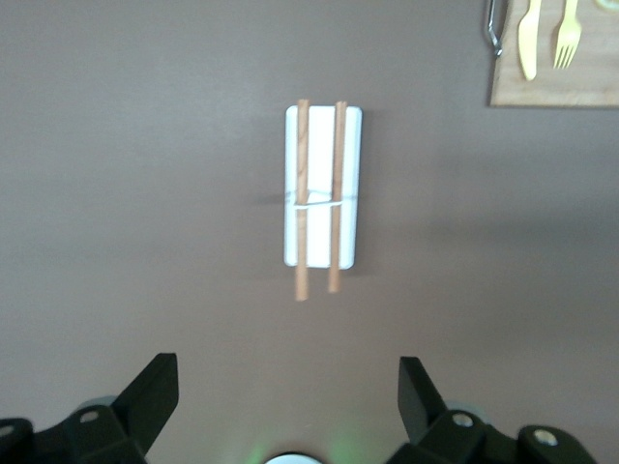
> Determine if the end effector, advanced 20 centimeters along its pointing direction, would still be short of the chopstick @ x=302, y=284.
yes
